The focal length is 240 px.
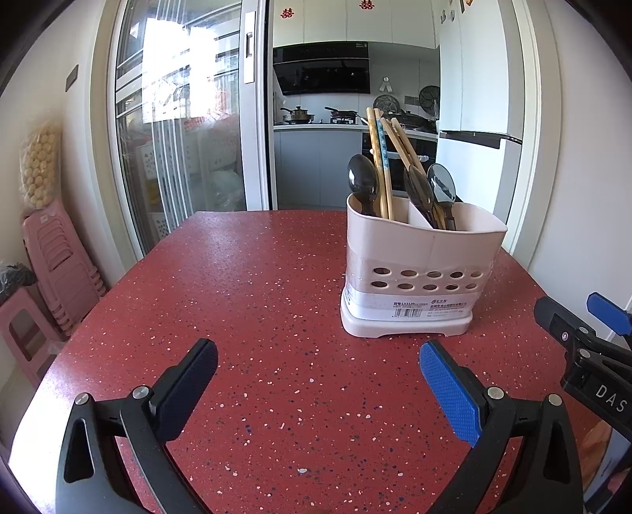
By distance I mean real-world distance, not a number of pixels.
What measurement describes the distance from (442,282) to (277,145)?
2024 millimetres

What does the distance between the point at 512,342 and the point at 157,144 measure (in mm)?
985

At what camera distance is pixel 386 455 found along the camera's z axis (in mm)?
142

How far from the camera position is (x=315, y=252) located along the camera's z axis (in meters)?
0.41

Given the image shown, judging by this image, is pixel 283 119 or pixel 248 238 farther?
pixel 283 119

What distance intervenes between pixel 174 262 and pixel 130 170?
70.0 cm

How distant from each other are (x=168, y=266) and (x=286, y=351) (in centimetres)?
28.5

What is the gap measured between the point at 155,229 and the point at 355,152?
1.54 m

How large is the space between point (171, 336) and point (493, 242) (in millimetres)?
351

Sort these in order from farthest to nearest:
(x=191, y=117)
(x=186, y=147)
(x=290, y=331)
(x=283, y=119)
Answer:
(x=283, y=119) > (x=186, y=147) > (x=191, y=117) > (x=290, y=331)

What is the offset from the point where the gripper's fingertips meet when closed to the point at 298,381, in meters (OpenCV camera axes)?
(-0.019, 0.066, 0.074)

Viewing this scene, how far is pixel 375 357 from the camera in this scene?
22.7 cm

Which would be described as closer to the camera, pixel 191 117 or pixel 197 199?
pixel 191 117

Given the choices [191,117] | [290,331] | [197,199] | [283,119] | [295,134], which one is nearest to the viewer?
[290,331]

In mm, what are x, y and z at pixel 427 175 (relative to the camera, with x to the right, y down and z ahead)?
(119, -103, 232)

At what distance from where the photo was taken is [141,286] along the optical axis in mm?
321

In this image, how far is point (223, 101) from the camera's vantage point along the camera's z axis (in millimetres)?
499

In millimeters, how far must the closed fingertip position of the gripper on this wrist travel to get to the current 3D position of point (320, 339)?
124

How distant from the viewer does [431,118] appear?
1.81 meters

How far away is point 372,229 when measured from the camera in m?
0.18

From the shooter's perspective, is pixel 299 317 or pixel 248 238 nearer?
pixel 299 317

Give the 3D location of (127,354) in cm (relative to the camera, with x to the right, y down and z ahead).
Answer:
(-22.6, 9.9, 21.0)

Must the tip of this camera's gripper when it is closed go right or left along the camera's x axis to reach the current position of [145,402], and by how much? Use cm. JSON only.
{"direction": "left", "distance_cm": 5.2}

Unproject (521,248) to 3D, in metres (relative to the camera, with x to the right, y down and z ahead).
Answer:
(0.482, -0.051, 0.430)

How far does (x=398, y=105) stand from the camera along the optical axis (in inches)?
72.35

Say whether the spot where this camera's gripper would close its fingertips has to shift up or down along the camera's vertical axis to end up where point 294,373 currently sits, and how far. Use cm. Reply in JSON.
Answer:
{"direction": "down", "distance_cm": 6.1}

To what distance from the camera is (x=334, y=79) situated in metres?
1.80
